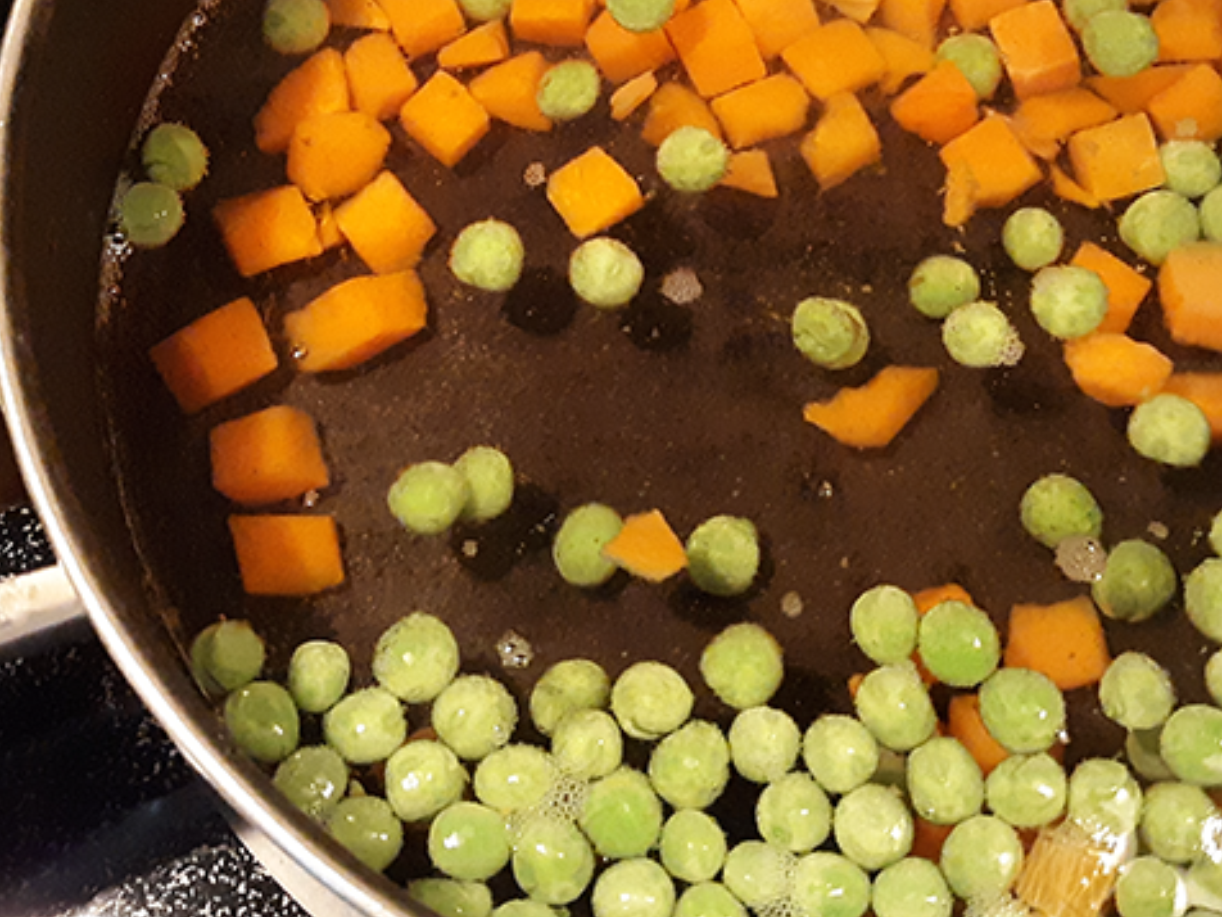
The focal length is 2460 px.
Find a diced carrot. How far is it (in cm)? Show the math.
Position in the image: (874, 407)
Endpoints: (815, 427), (935, 381)
Span in pixels = √((935 − 815)² + (427 − 381)²) = 129 px
Real span ≈ 1.6 cm
Distance from the camera = focal length × real span ÷ span in pixels = 2460 × 1.6 ÷ 129 = 30.5 cm
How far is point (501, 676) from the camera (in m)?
0.29
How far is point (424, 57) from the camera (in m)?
0.33
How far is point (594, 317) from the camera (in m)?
0.31
